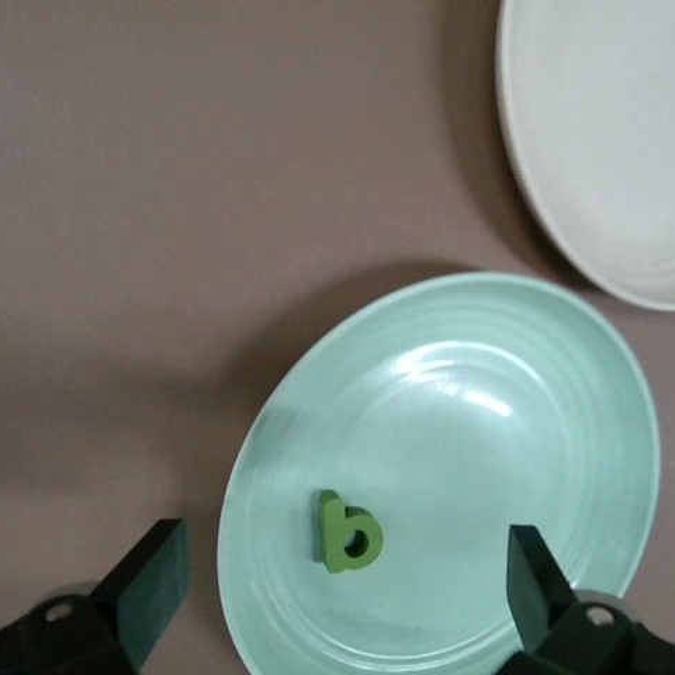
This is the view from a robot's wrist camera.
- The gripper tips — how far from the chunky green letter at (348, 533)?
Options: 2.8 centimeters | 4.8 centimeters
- 4.8 centimeters
